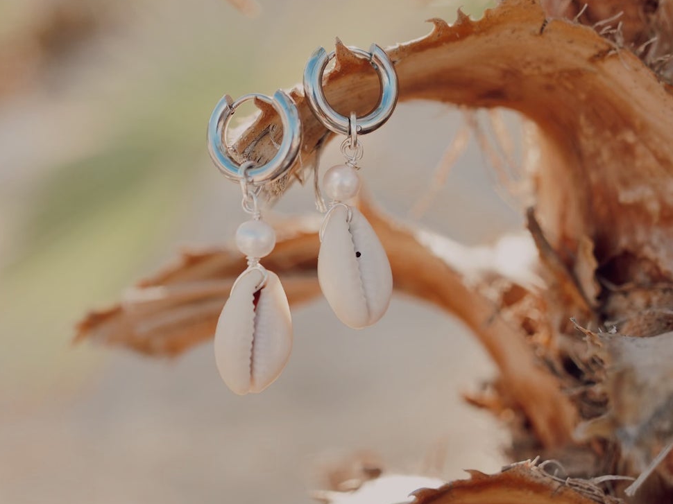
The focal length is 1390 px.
Could you estimate how far the silver hoop earring located at (x=256, y=238) is from the camera?
(A) 8.1 in
(B) 11.4 in
=> A
How much distance separates the camera from the cowrie shell pendant located at (x=354, y=268)?
(A) 5.3 in
(B) 7.8 in
=> B
I want to know how far pixel (x=456, y=292) is from the camera.
(A) 9.9 in
(B) 1.3 in
(C) 2.5 in
(D) 5.0 in
=> A
How far is the cowrie shell pendant located at (x=354, y=268) to the silver hoop earring located at (x=256, y=238)? (in inches)
=> 0.6 in
So how far away from us is pixel (x=356, y=249) in this picture?
(A) 5.3 in
(B) 7.8 in
(C) 3.6 in
(D) 2.4 in
=> B
Please report the distance between the lens and pixel (x=637, y=277).
(A) 5.1 in
(B) 2.9 in
(C) 8.7 in
(D) 1.7 in
=> C
